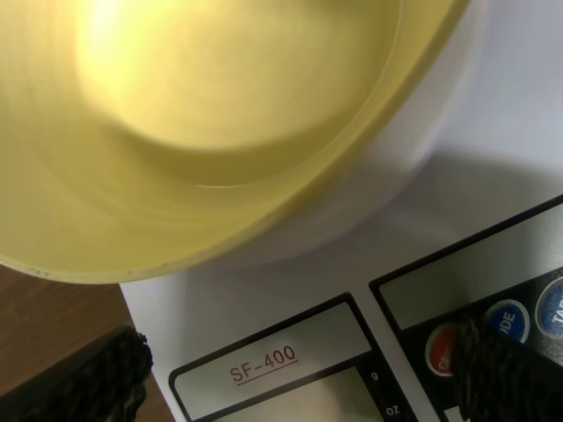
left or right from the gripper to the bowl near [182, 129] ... left
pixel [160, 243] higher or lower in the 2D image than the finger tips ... higher
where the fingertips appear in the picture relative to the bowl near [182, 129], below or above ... below
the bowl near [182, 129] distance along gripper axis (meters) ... 0.03
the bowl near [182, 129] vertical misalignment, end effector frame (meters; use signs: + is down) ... -0.05
